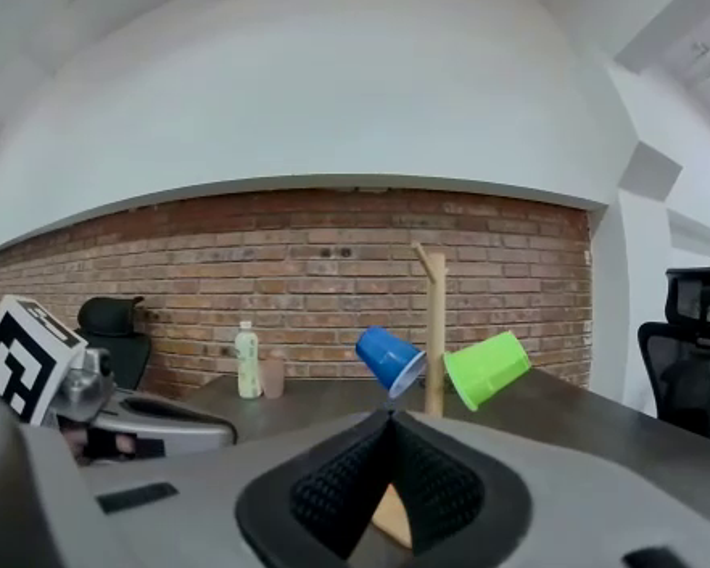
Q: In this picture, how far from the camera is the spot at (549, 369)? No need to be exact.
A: Roughly 77 centimeters.
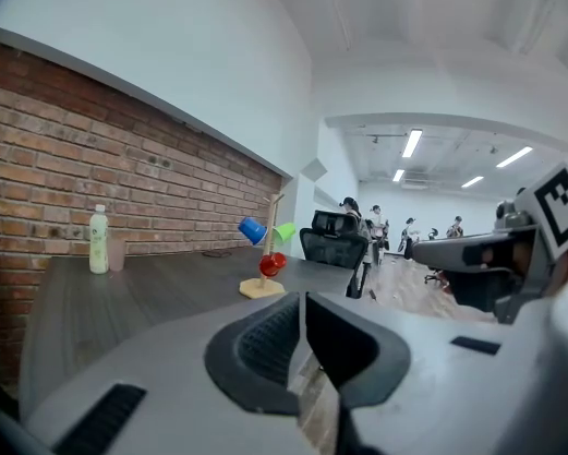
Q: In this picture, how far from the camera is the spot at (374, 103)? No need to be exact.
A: Roughly 122 centimeters.
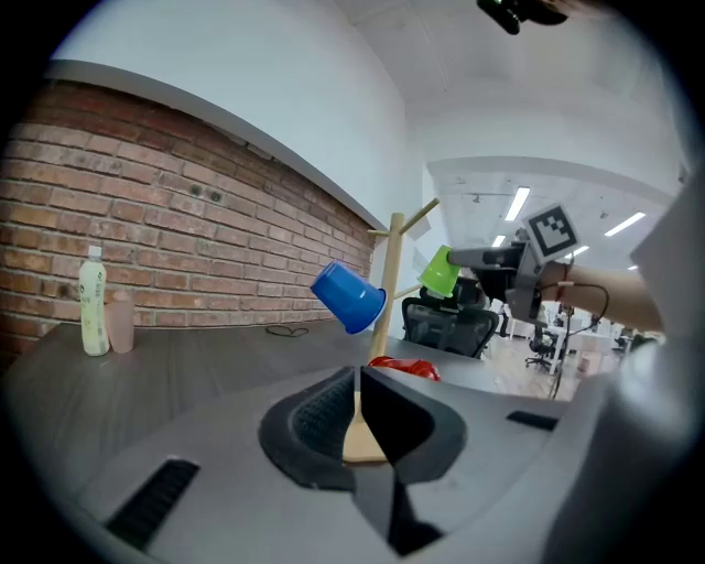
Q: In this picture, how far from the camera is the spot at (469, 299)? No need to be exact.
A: Roughly 71 centimeters.
